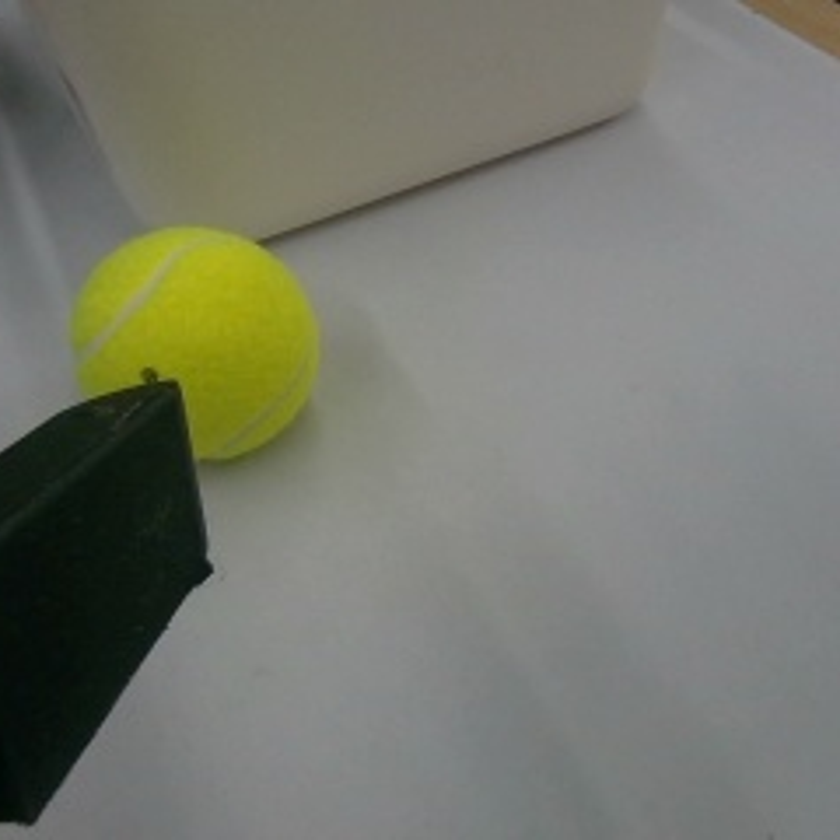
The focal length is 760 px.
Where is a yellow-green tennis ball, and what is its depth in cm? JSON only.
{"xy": [194, 316], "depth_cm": 19.3}
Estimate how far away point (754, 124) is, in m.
0.374
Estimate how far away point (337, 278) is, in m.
0.292
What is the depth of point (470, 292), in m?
0.290
